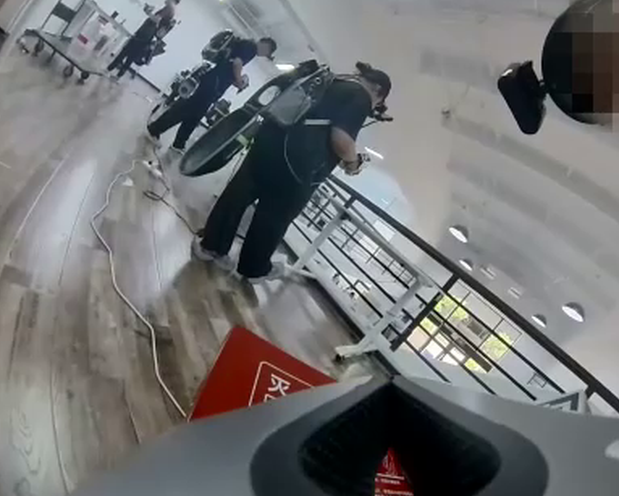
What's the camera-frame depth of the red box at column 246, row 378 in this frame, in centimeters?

About 21.5 centimeters

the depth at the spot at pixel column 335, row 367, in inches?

About 53.4 inches

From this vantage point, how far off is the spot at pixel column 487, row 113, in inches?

About 108.2 inches

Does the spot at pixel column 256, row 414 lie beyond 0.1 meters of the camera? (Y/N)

N

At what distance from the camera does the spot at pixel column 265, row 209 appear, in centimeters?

About 147.9 centimeters

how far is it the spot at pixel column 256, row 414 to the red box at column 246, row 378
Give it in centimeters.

About 15.9 centimeters

